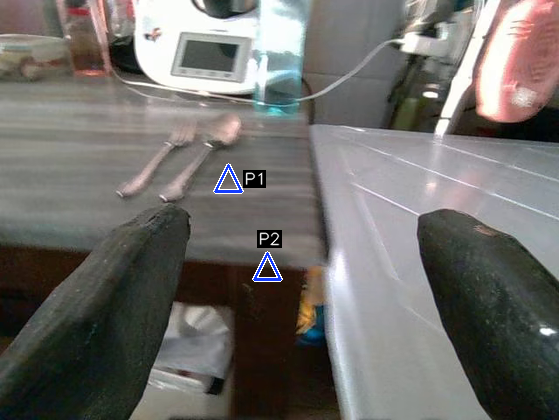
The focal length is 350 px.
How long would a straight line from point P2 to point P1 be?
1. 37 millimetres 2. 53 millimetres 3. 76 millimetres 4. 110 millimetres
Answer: 4. 110 millimetres
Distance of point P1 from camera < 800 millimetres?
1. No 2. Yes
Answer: 2. Yes
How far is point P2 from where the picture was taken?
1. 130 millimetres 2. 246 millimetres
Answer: 2. 246 millimetres
